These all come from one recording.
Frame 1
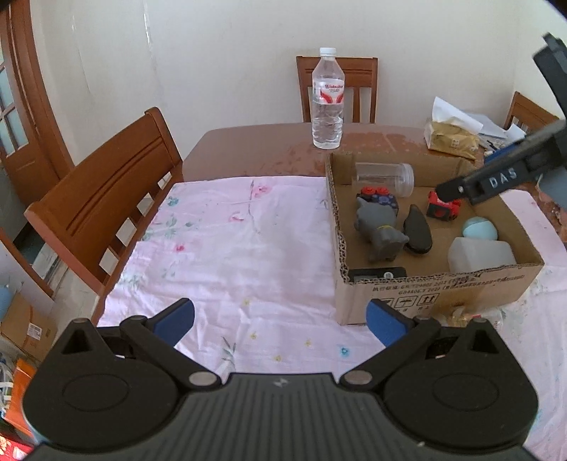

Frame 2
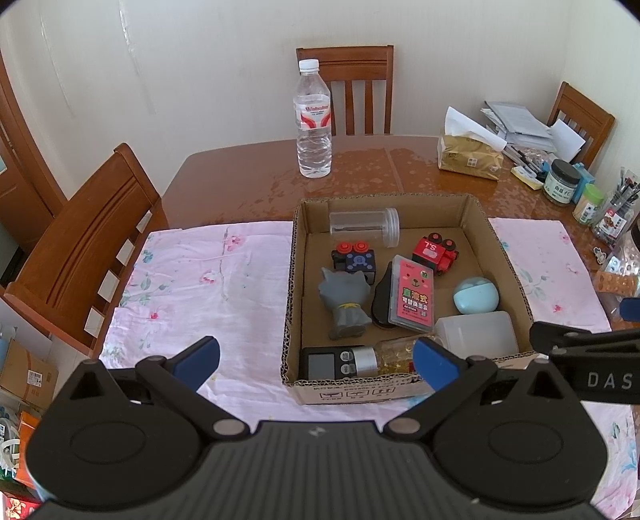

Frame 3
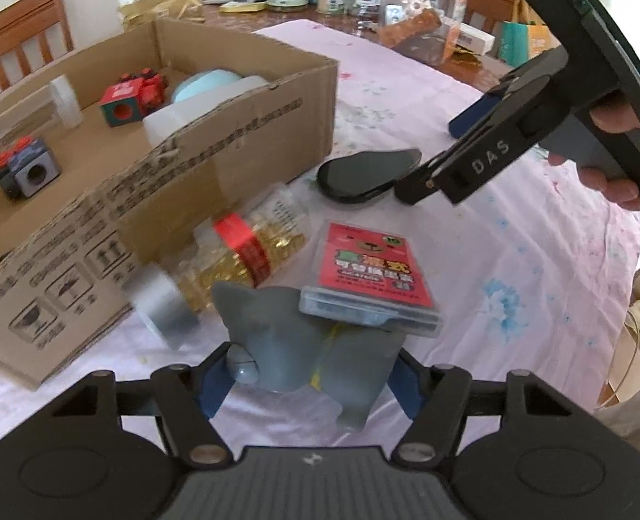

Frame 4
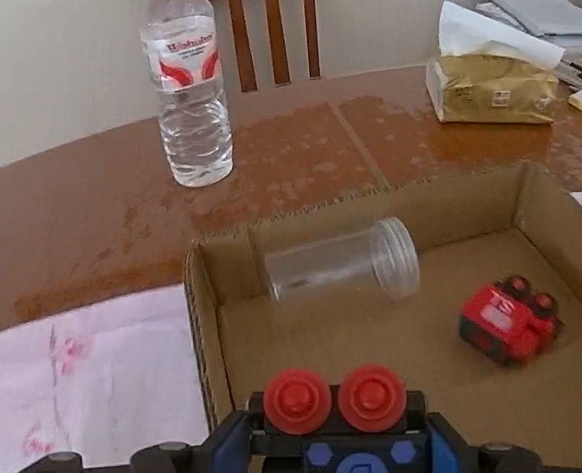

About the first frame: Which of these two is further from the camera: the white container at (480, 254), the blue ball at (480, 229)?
the blue ball

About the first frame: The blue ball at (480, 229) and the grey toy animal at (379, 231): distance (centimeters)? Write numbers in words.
sixteen centimetres

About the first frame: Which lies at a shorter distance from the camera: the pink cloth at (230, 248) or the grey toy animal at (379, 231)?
the grey toy animal

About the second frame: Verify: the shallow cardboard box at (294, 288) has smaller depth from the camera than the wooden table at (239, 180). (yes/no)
yes

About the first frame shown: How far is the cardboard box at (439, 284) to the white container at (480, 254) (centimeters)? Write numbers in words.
nine centimetres

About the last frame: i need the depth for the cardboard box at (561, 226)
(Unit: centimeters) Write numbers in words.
thirty-one centimetres

